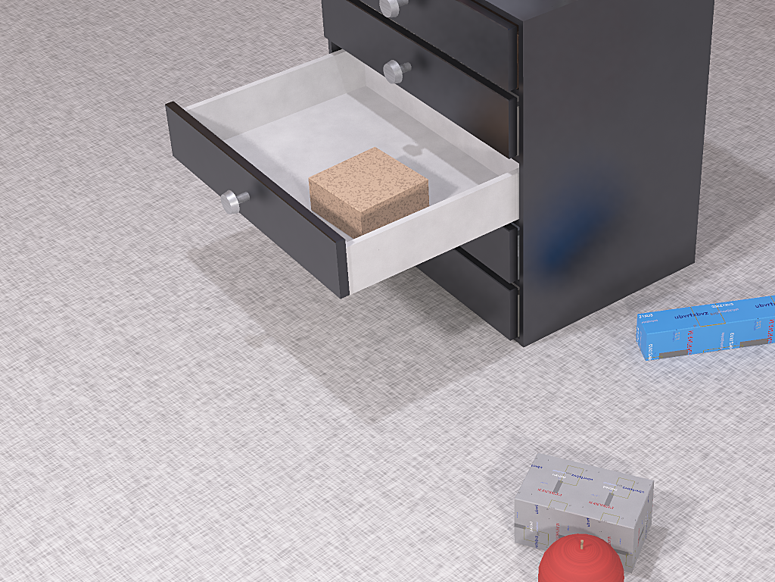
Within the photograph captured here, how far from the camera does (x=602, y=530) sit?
5.267 feet

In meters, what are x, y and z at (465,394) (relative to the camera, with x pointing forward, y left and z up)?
(1.861, -0.090, -0.119)

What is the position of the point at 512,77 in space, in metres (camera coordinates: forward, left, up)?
(1.715, -0.133, 0.226)

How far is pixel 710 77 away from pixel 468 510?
38.59 inches

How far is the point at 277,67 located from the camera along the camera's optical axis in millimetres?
2510

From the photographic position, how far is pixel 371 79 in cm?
206.9

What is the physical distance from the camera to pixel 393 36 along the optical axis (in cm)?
188.0

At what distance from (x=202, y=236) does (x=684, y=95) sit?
668 millimetres

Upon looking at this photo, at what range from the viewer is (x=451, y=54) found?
1.788 metres

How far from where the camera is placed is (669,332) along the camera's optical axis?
1.871m

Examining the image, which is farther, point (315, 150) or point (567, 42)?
point (315, 150)

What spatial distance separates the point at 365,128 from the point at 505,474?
49.6cm

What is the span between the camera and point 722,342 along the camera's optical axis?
6.212 feet

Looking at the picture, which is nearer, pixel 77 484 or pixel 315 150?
pixel 77 484

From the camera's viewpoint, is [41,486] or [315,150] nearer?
[41,486]

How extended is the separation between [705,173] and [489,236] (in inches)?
18.66

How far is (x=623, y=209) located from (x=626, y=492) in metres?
0.413

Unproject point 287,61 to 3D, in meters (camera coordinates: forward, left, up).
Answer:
(2.525, 0.156, 0.357)

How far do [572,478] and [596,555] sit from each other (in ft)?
0.395

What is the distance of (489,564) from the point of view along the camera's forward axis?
1645mm

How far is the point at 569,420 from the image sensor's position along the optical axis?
1816mm
